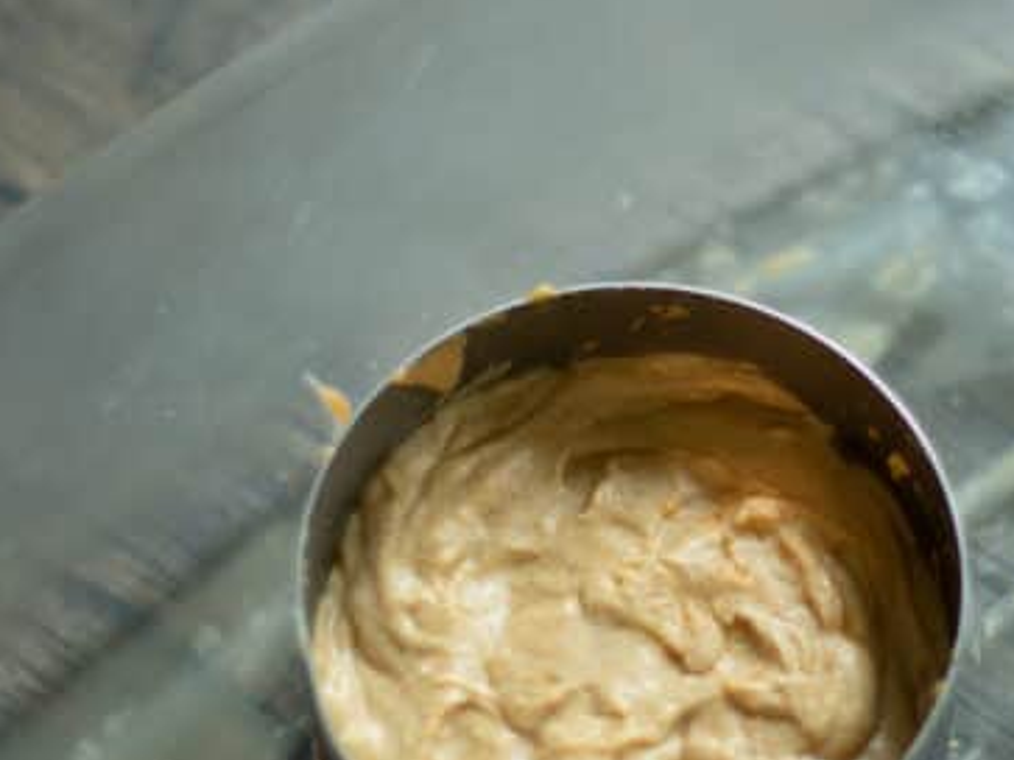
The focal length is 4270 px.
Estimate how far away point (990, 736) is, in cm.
54.6
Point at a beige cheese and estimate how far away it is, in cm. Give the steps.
Position in the image: (627, 624)
Endpoints: (314, 635), (942, 618)
Apparent size = √((942 − 314)² + (635 − 618)²) = 628 px
Physical size ≈ 7.9 cm
Distance = focal length × physical size ÷ apparent size = 4270 × 7.9 ÷ 628 = 53.7 cm
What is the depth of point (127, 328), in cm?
54.4
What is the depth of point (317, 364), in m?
0.565
